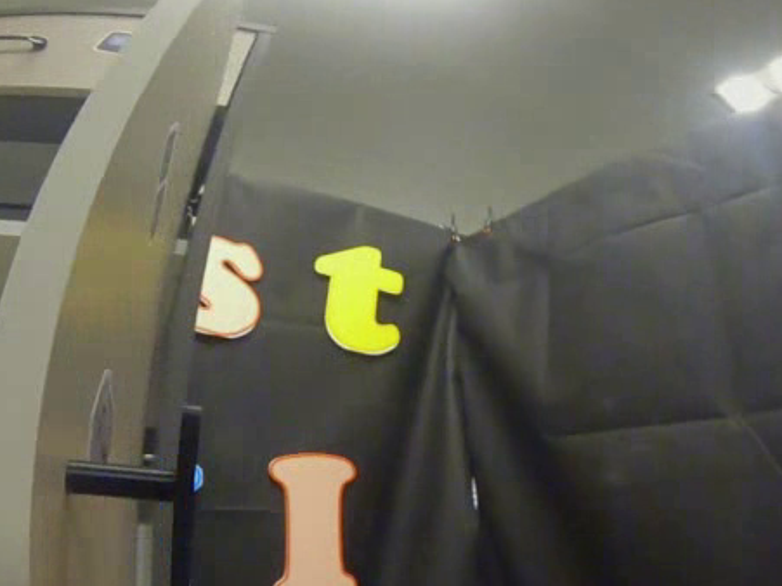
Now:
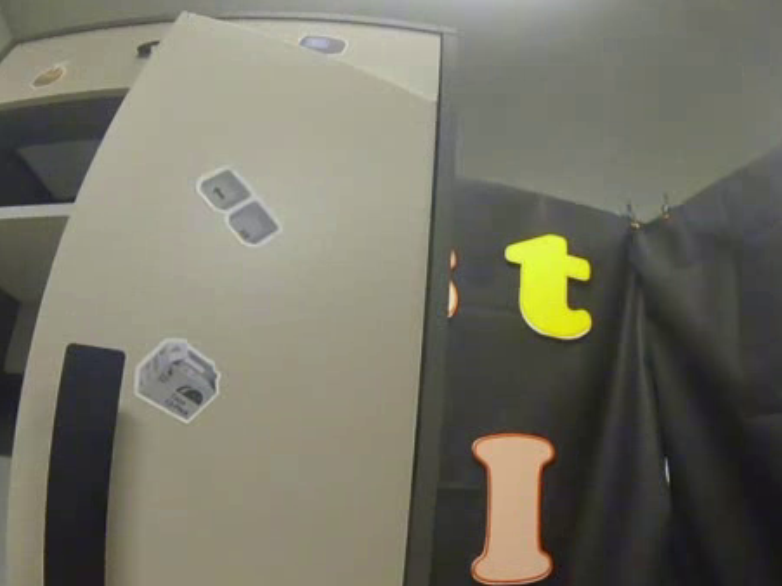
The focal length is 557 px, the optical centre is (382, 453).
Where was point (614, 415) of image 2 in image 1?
[420, 434]
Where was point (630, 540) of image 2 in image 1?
[436, 560]
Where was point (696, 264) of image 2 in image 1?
[512, 280]
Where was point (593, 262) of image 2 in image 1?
[407, 276]
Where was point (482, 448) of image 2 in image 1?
[280, 467]
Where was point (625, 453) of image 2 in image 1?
[431, 473]
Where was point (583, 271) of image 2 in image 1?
[396, 284]
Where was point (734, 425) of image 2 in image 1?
[543, 445]
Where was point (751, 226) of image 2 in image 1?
[578, 242]
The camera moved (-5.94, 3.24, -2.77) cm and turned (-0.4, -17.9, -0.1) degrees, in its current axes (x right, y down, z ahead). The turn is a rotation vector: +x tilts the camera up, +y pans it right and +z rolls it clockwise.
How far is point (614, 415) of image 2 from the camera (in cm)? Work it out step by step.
In image 1: (420, 434)
Lens distortion: too large to triangulate
Estimated depth ≈ 100.3 cm
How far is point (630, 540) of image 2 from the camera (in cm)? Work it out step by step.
In image 1: (436, 560)
Lens distortion: too large to triangulate
Estimated depth ≈ 95.3 cm
